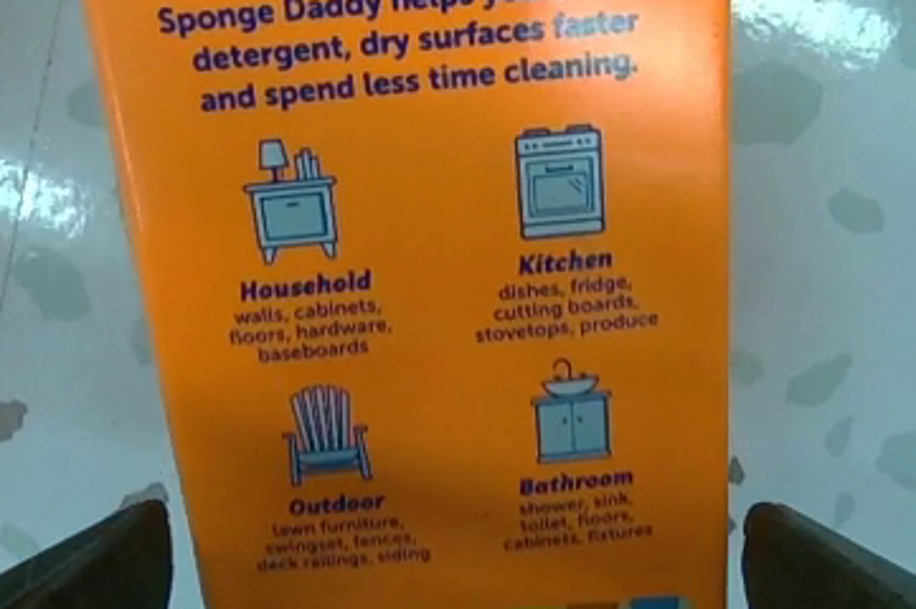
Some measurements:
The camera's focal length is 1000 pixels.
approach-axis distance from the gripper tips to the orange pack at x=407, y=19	0.019 metres.
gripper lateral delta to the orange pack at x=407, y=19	Left by 0.005 metres.
